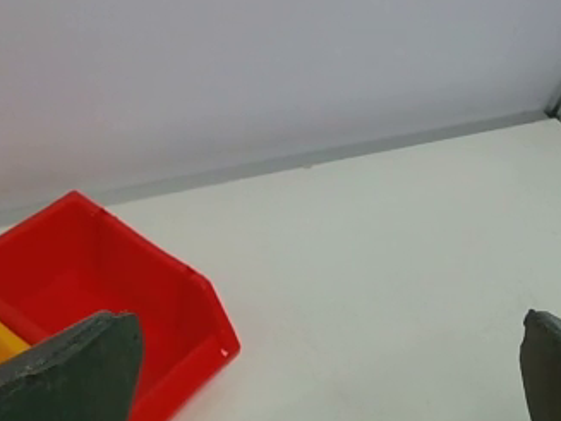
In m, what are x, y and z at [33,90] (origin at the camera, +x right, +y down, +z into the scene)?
(-0.205, -0.100, 0.580)

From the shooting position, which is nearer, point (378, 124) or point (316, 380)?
point (316, 380)

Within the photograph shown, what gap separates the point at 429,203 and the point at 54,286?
403mm

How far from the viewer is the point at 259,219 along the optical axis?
68.2 centimetres

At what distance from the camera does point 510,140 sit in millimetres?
864

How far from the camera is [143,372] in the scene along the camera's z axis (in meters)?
0.532

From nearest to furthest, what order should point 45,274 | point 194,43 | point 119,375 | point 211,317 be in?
point 119,375
point 211,317
point 45,274
point 194,43

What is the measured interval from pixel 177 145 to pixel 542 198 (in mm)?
430

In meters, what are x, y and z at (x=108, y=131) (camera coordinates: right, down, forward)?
(-0.160, -0.073, 0.646)

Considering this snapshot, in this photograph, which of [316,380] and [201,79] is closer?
[316,380]

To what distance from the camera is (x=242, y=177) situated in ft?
2.390

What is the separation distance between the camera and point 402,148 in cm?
80.8

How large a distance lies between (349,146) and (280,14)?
0.717ft

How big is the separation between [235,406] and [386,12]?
0.420 meters

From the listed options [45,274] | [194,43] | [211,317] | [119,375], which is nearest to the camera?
[119,375]

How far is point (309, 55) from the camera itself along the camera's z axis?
0.691 metres

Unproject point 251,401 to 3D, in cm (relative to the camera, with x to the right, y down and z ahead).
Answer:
(-2.3, 15.2, 53.3)

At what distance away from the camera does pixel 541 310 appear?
0.657m

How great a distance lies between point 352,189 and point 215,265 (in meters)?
0.192

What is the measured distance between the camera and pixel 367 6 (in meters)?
0.678

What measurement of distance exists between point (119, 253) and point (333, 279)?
0.677 feet

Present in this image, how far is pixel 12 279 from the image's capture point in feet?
1.723

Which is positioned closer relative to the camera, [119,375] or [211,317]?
[119,375]
